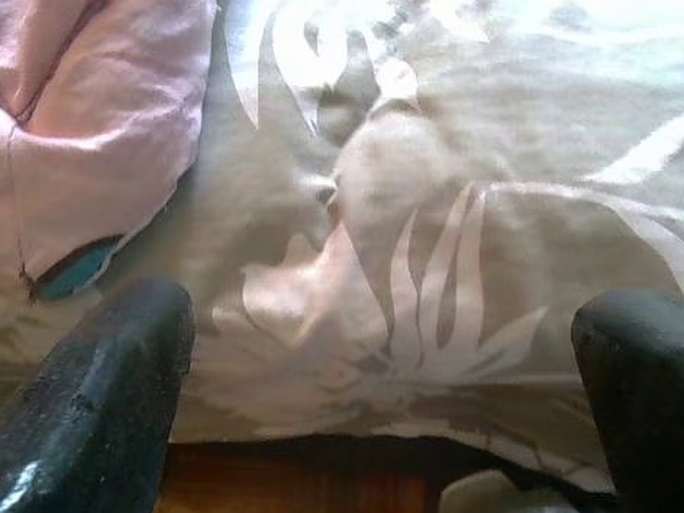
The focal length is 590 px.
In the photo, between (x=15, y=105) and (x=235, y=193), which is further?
(x=235, y=193)

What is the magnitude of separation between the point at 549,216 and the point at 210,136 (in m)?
0.124

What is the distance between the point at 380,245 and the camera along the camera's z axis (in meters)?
0.212

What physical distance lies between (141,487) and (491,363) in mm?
171

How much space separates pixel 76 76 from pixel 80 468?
0.499 feet

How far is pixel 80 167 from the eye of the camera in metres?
0.180

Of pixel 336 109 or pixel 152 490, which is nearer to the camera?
pixel 152 490

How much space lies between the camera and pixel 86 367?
0.220ft

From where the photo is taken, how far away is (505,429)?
32.4 centimetres

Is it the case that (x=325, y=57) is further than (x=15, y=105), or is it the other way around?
(x=325, y=57)

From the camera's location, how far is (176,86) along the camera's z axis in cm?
19.3

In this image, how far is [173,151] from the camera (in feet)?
0.641

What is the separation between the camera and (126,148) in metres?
0.184

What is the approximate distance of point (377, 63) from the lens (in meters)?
0.229

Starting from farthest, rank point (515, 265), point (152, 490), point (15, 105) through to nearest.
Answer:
1. point (515, 265)
2. point (15, 105)
3. point (152, 490)

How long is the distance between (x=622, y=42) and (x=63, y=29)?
198 millimetres

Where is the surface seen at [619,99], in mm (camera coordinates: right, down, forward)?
(102, -58, 217)

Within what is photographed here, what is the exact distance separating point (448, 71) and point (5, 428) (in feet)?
0.662

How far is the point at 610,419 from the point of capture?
87 mm

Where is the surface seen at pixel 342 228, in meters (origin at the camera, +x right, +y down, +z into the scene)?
(0.000, -0.010, 0.214)

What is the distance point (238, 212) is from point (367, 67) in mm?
75

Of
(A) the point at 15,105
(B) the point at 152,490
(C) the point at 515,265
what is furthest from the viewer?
(C) the point at 515,265

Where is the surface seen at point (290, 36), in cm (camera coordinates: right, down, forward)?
(-2.0, -8.5, 22.9)
